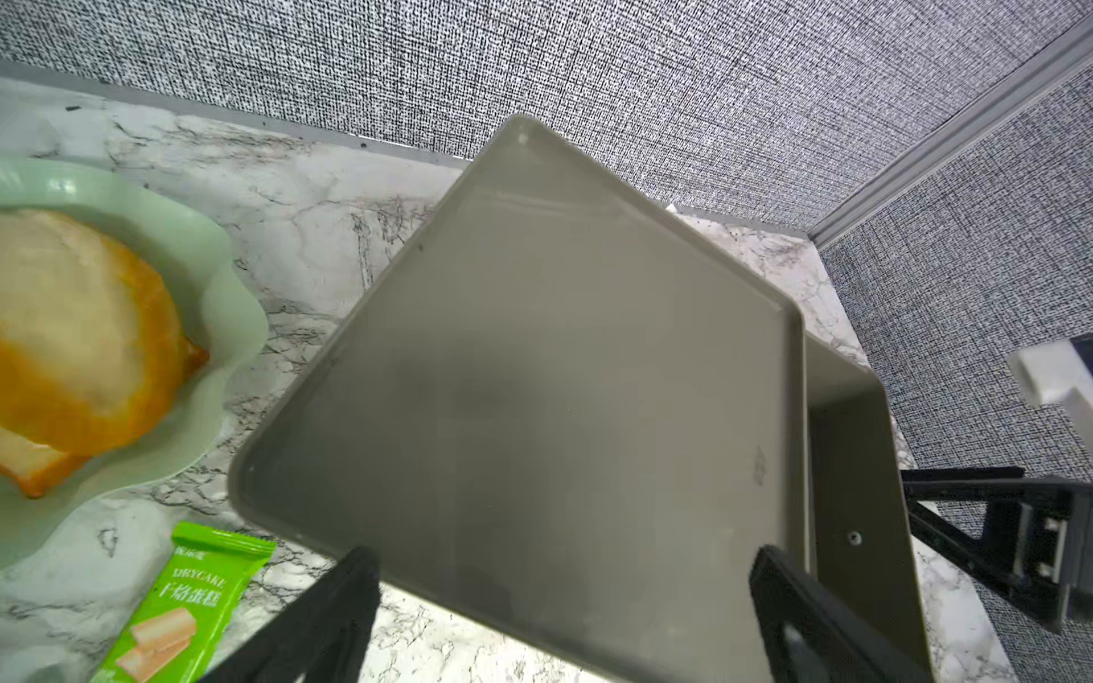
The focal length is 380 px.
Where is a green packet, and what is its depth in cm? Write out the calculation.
Location: (165, 646)
Edge pixels: (149, 593), (221, 634)
Size in pixels = √((221 − 149)² + (634 − 593)²) = 83 px
True size ≈ 4.5 cm
Depth = focal length × true size / size in pixels = 380 × 4.5 / 83 = 20.6 cm
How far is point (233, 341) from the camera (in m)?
0.257
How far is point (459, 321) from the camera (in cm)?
15.0
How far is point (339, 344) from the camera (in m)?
0.129
